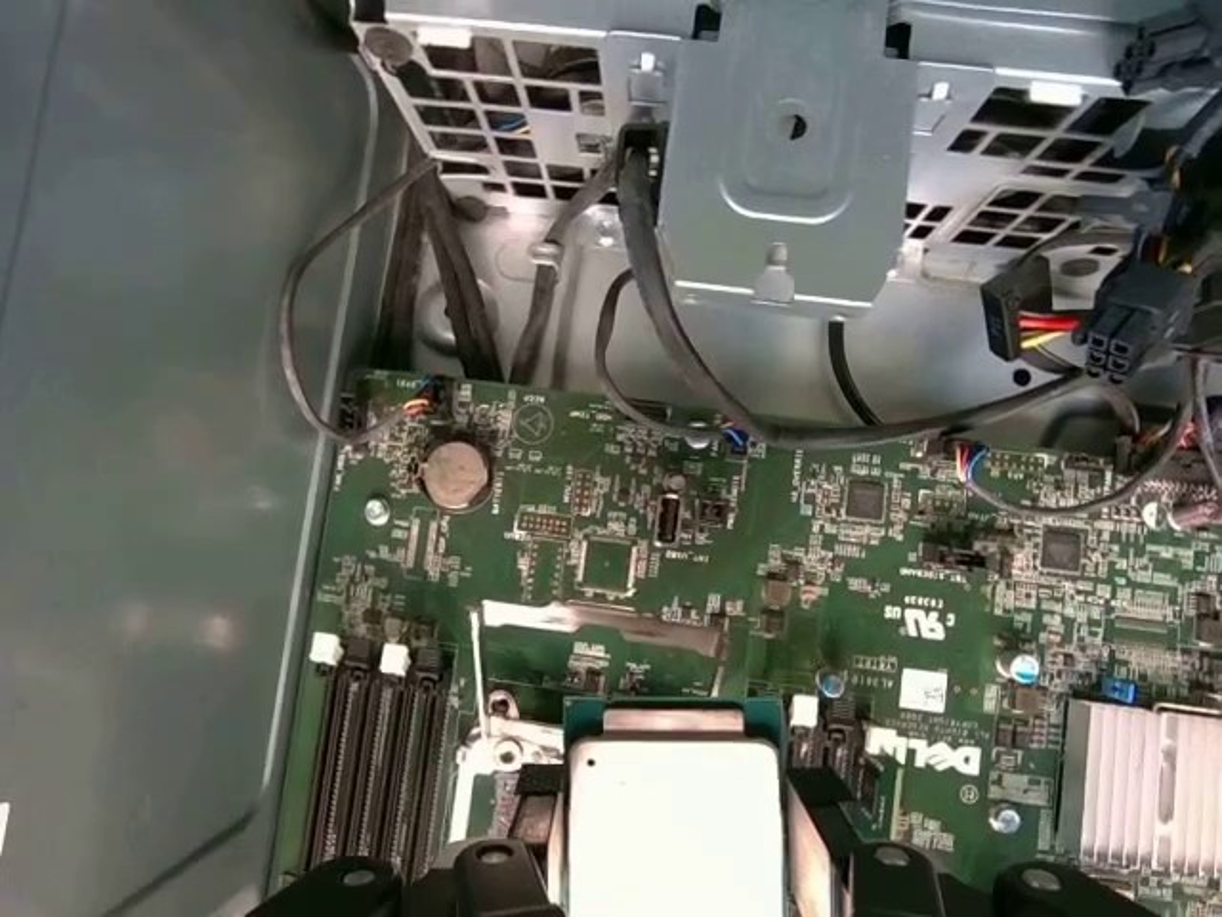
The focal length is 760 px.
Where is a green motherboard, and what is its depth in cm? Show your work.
Pixel: (846, 577)
Edges: (309, 621), (1065, 705)
Size in the image = sqrt((1065 - 309)^2 + (705 - 621)^2) = 761 px
True size: about 22.5 cm
Depth = focal length * true size / size in the image = 760 * 22.5 / 761 = 22.5 cm
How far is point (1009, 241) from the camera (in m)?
0.231
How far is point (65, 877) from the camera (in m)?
0.145
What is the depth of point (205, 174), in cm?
15.9
